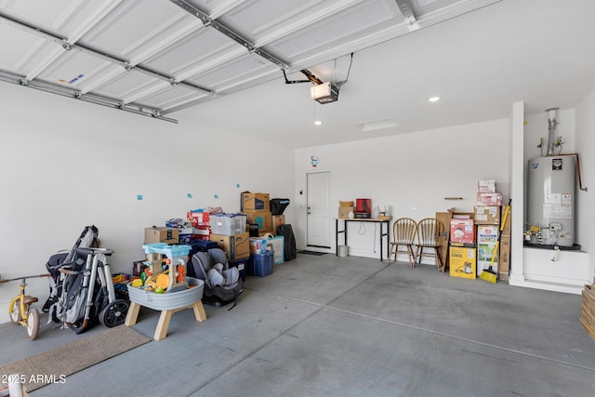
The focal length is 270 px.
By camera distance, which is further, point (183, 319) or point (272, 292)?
point (272, 292)

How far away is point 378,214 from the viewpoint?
6.21 metres

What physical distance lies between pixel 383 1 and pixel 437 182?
4651 millimetres

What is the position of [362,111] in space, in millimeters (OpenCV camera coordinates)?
(1076, -1456, 4555)

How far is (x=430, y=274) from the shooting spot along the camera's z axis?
196 inches

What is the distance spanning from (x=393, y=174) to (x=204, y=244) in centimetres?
431

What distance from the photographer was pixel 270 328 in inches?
116

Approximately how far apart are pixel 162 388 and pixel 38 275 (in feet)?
7.63

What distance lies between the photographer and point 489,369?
7.29 feet

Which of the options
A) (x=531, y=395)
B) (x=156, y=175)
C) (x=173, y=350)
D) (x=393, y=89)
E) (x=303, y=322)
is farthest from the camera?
(x=156, y=175)

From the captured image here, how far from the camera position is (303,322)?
3096 mm

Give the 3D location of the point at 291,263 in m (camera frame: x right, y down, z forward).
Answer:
(-0.13, 1.42, 5.95)

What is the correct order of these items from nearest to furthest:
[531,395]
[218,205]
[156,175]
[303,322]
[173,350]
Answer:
[531,395] < [173,350] < [303,322] < [156,175] < [218,205]

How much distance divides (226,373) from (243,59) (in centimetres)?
273

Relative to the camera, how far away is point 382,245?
6.13 m

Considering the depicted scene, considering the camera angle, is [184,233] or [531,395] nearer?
[531,395]

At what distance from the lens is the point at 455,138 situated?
550 cm

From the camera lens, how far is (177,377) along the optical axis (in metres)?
2.16

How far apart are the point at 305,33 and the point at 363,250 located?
17.5 ft

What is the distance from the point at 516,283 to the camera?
4285 millimetres

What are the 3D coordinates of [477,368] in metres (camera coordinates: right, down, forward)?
(1.47, 1.39, 2.23)

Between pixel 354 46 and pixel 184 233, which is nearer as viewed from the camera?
pixel 354 46

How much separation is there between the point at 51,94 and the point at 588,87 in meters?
6.95
